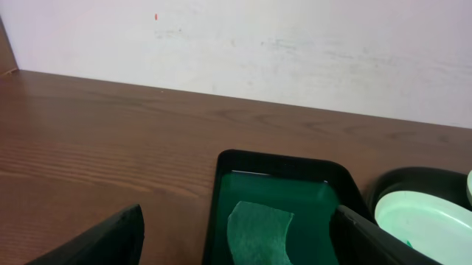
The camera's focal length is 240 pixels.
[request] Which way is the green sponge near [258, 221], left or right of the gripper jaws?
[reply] Right
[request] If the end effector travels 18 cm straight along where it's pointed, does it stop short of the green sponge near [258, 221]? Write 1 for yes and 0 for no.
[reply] 0
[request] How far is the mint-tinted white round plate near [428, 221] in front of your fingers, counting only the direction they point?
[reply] 16.2 cm
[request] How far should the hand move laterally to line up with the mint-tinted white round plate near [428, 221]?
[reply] Right 25.6 cm
